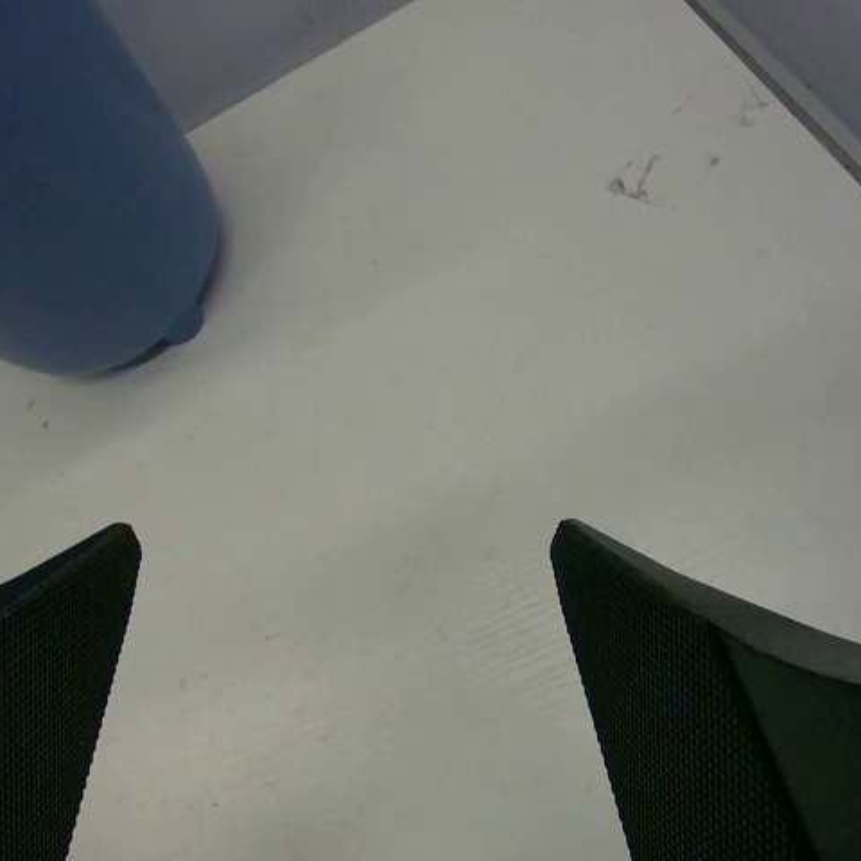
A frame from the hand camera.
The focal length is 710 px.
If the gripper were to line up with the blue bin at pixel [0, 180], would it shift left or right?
left

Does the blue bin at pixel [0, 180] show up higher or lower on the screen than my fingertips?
higher

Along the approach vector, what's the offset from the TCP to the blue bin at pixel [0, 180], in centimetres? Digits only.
23

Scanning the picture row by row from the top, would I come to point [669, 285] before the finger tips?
yes

